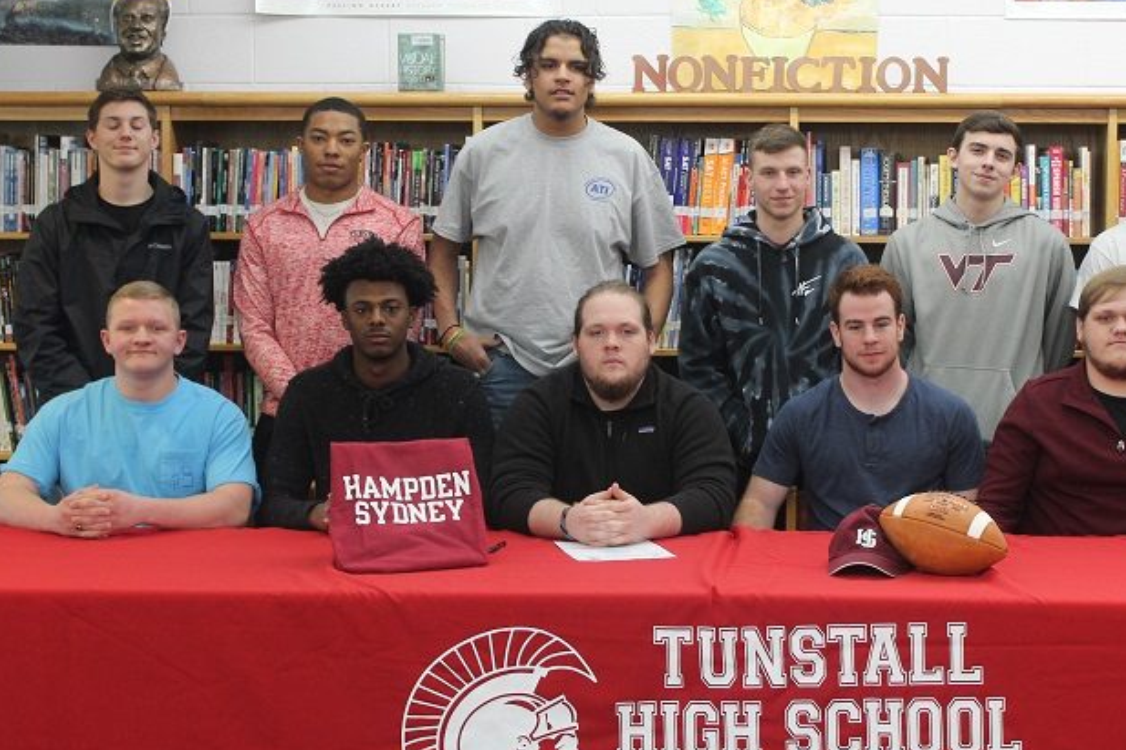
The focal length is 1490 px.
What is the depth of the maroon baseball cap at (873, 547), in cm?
260.4
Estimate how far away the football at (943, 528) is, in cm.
255.7
